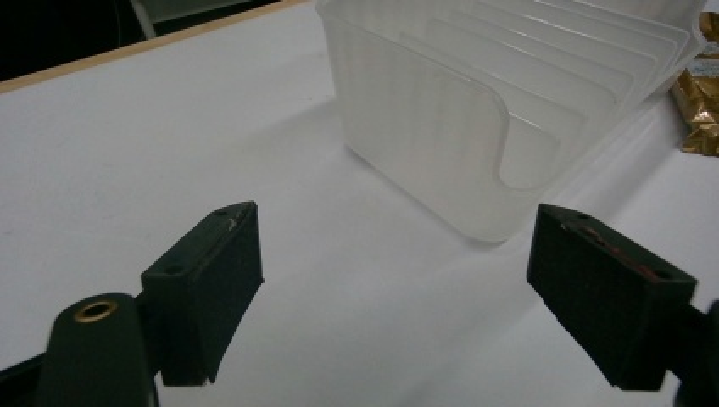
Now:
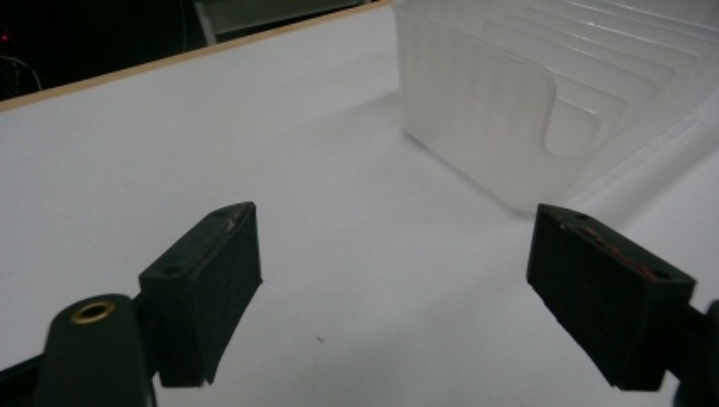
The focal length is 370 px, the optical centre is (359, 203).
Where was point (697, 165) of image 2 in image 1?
[655, 172]
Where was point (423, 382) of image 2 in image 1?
out of view
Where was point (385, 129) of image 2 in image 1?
[326, 146]
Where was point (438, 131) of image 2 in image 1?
[382, 151]
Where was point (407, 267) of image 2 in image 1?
[352, 321]
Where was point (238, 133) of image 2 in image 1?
[154, 158]
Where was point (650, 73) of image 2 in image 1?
[605, 75]
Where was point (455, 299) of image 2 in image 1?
[407, 360]
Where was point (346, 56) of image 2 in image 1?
[283, 57]
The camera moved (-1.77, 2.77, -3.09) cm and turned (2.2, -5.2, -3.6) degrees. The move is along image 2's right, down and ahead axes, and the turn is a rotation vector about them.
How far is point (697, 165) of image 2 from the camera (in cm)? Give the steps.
Match in image 1: (655, 172)
Lens distortion: small
With the camera's turn undone = (655, 172) rotated by (-2.2, 5.2, 3.6) degrees = (715, 206)
Shift in y = 206 - 165 = 41 px
Pixels from centre = 206 - 203 = 3 px
Depth = (focal length × move down - pixels from centre × move ahead) / shift = (370 × 2.77 - 3 × (-3.09)) / 41 = (1024.9 - (-9.27)) / 41 = 1034.17 / 41 = 25.2 cm
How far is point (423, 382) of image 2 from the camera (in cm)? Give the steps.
Match in image 1: out of view, so can't triangulate
Depth by eye ≈ 15.9 cm
